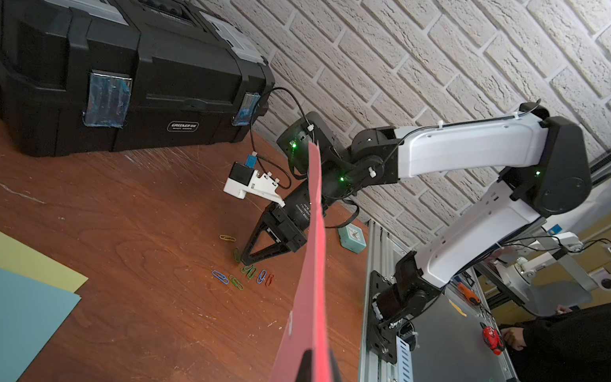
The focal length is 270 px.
Q1. Give an estimate of the distance between the surface at (x=331, y=346) and the surface at (x=91, y=187). (in cm) Digits only.
A1. 41.8

Q2. depth of the surface at (x=451, y=156)
(in cm) Digits only.
A2. 35.1

Q3. Judging from the image, how far is the surface at (x=451, y=156) from the surface at (x=470, y=336), in cm? Digits only.
A3. 60.6

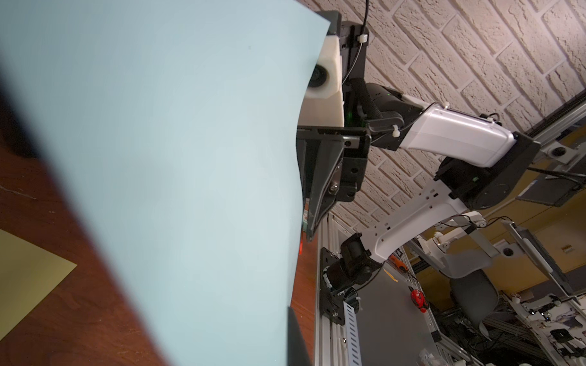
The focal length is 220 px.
Q4. Give an estimate of the distance between the surface at (x=306, y=292) and the surface at (x=417, y=327). (in cm) Digits only.
A4. 46.6

Q5. depth of the surface at (x=467, y=165)
(in cm) Digits only.
A5. 37.8

Q6. Judging from the image, how far is the surface at (x=388, y=15) from the surface at (x=130, y=348), in cm? Digits only.
A6. 77.4

